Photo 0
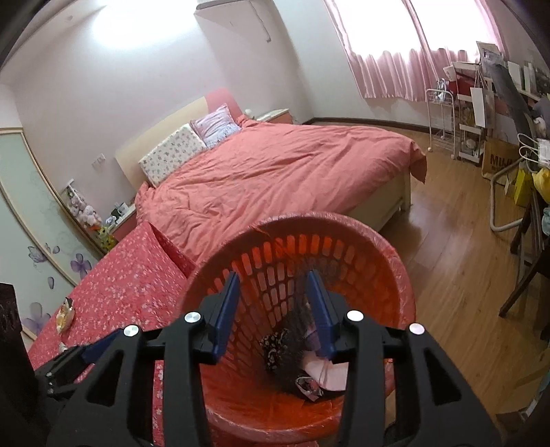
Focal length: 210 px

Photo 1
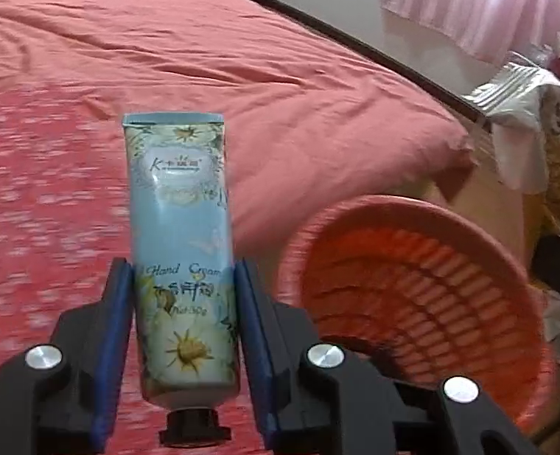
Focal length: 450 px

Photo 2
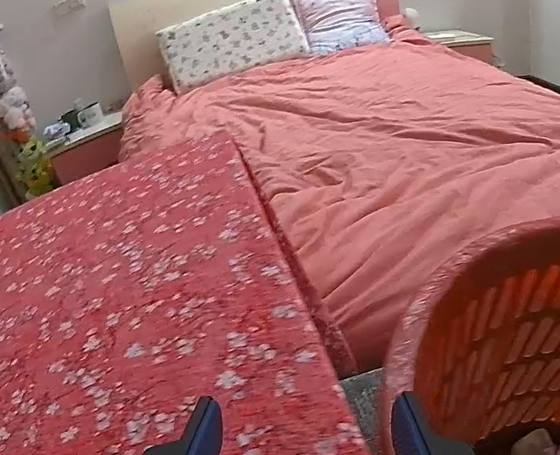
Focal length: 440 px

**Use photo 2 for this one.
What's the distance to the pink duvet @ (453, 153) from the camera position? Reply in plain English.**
The depth of the pink duvet @ (453, 153) is 90.5cm.

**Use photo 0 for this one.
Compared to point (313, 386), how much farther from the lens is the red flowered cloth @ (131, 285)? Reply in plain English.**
The difference in camera distance, the red flowered cloth @ (131, 285) minus point (313, 386), is 6.0cm.

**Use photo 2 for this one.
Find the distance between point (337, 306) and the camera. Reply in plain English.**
The photo places point (337, 306) at a depth of 57.2cm.

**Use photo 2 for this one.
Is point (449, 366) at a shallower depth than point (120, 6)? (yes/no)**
Yes.

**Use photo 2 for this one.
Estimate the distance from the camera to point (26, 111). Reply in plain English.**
The distance from the camera to point (26, 111) comes out to 191.9cm.

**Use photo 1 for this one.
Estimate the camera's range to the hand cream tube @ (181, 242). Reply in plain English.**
The camera is separated from the hand cream tube @ (181, 242) by 11.6cm.

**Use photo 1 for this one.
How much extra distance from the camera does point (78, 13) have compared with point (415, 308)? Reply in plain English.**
How much farther point (78, 13) is than point (415, 308) from the camera: 73.2cm.

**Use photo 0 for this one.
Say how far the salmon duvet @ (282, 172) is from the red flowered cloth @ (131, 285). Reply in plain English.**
The distance of the salmon duvet @ (282, 172) from the red flowered cloth @ (131, 285) is about 78.8cm.

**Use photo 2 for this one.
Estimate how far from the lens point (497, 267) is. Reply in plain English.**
Along the camera's viewing axis, point (497, 267) is 25.5cm out.

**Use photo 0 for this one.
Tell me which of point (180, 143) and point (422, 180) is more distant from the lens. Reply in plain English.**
Depth comparison of point (180, 143) and point (422, 180): the farther is point (180, 143).

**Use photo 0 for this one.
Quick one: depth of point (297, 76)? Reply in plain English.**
The distance between the lens and point (297, 76) is 241.0cm.

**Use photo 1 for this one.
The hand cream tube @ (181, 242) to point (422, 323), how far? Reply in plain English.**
The real-world distance between the hand cream tube @ (181, 242) and point (422, 323) is approximately 46.5cm.

